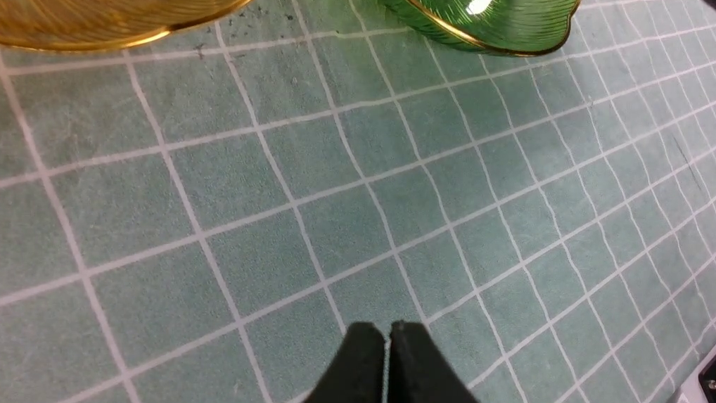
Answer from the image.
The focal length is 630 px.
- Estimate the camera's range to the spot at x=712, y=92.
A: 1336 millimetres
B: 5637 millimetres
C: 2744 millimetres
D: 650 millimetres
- D
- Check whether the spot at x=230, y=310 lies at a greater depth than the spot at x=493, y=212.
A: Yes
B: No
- B
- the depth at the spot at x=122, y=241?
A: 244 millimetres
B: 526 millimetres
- A
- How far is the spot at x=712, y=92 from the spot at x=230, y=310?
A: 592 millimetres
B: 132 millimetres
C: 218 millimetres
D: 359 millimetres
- A
